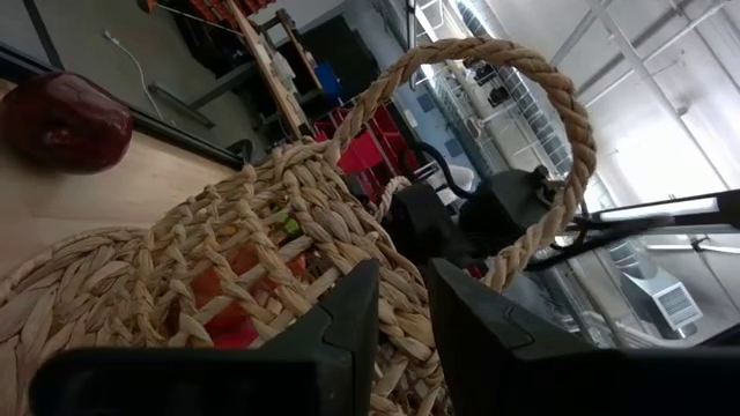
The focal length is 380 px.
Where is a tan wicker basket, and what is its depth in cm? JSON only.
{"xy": [104, 292], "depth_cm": 26.6}
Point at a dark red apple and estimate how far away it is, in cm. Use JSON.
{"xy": [65, 121], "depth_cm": 26.4}
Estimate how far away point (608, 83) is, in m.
2.679
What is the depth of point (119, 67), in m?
1.927
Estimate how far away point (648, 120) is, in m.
2.511
